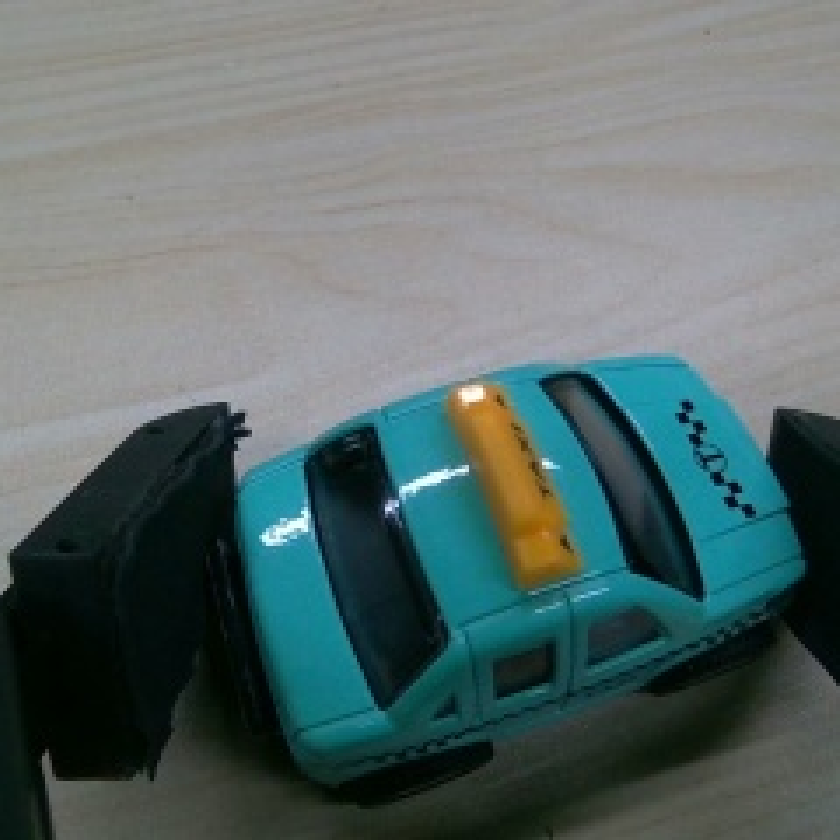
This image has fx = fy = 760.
For the teal toy taxi, the width is 3.4 centimetres.
The longest measurement of the teal toy taxi is around 5.5 centimetres.
The distance from the black checkered strip at (712,460) to the teal toy taxi at (516,565) is 2.8 centimetres.
Judging by eye, the teal toy taxi is 6.2 centimetres from the camera.
